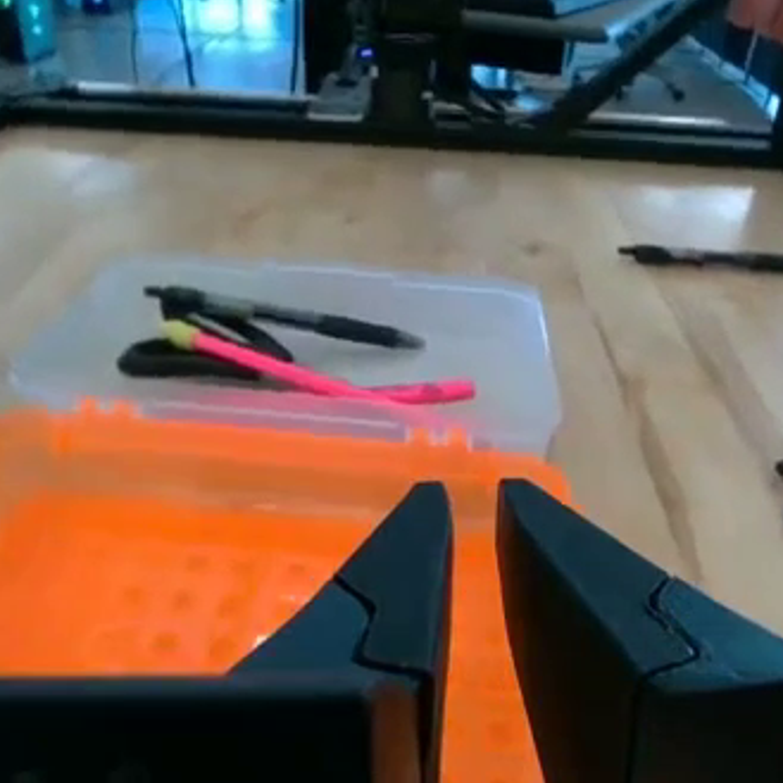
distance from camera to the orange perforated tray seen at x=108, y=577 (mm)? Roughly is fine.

264 millimetres.

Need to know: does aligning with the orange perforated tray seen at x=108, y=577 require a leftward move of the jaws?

Yes.

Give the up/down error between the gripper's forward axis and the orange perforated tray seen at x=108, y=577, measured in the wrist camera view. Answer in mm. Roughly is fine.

101 millimetres down.

